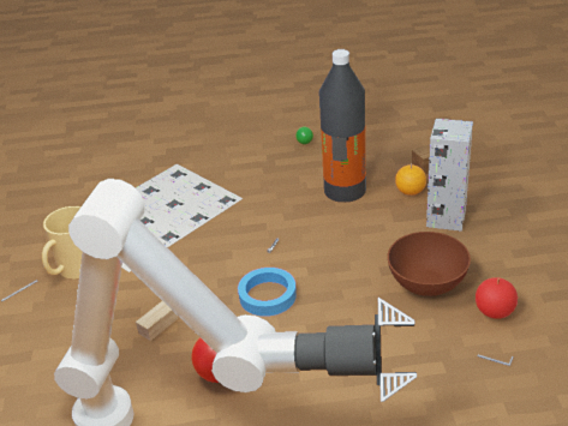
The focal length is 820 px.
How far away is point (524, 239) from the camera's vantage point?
1.534 m

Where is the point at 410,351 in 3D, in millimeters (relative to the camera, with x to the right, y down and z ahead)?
(207, 227, 1328)

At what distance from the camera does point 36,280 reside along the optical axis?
60.57 inches

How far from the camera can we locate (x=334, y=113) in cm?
154.7

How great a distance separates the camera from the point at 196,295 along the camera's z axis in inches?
39.66

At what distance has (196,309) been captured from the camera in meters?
1.007

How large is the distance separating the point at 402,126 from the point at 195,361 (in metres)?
0.857

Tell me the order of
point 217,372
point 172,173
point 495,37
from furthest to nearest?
point 495,37 > point 172,173 > point 217,372

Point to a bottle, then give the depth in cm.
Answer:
[342, 132], 156.9 cm

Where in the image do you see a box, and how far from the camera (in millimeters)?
[448,173], 1496 millimeters

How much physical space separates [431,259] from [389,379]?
1.728ft

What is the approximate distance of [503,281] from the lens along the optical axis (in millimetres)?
1353

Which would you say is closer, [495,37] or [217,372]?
[217,372]

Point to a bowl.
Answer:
(429, 262)

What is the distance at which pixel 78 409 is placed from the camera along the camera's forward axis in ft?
4.061

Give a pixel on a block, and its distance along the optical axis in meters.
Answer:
(155, 321), 1.387 meters

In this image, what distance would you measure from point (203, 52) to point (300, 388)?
1.248 metres

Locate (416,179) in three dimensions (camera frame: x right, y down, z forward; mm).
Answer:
(265, -68, 1634)

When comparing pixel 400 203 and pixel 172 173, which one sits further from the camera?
pixel 172 173

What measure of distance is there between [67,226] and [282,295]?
446mm

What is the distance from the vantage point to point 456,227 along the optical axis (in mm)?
1564
